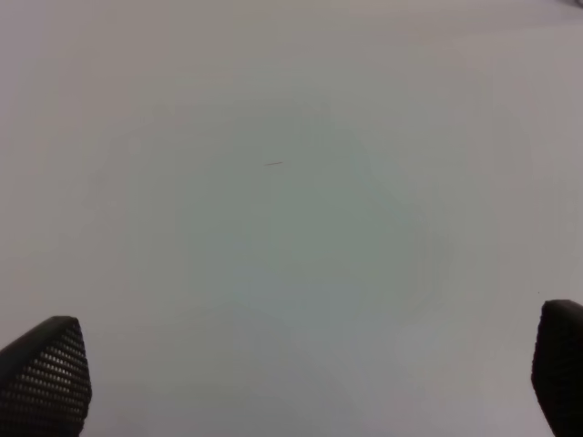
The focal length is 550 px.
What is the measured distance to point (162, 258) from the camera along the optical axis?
1.370 feet

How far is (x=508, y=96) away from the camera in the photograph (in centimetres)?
49.5

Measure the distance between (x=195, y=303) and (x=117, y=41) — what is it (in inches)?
11.74

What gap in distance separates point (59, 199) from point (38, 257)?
52mm

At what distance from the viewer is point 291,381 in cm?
36.5

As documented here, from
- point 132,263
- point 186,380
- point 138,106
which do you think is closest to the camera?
point 186,380

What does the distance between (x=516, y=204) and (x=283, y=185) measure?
18.2cm

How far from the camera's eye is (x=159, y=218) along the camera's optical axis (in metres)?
0.436

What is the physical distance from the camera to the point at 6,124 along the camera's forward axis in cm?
49.4

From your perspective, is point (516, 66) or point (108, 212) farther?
point (516, 66)

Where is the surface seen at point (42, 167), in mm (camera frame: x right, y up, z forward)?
(-210, 44, 467)

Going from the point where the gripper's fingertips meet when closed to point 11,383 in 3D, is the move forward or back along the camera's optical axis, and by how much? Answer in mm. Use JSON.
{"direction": "back", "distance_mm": 28}

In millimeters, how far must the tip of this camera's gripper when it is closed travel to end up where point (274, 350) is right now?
264

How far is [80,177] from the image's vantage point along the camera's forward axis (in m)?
0.459

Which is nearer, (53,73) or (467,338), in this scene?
(467,338)

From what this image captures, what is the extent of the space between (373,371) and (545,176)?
0.217m

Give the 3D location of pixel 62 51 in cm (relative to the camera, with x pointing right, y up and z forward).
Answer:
(-22.4, 16.3, 54.3)

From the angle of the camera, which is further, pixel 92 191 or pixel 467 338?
pixel 92 191

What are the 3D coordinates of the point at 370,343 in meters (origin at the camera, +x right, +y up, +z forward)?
(0.051, -0.084, 0.377)

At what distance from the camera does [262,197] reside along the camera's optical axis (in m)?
0.445

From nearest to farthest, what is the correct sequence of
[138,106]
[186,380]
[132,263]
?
[186,380]
[132,263]
[138,106]

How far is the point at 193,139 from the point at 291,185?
9.8cm

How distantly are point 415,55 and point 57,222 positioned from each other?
34.9cm

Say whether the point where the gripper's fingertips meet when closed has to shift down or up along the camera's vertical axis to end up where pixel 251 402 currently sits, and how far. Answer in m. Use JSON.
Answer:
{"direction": "down", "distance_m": 0.090}

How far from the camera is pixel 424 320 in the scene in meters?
0.385

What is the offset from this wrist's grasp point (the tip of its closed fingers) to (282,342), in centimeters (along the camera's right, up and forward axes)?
(-1.2, -5.6, 25.9)

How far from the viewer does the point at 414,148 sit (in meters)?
0.467
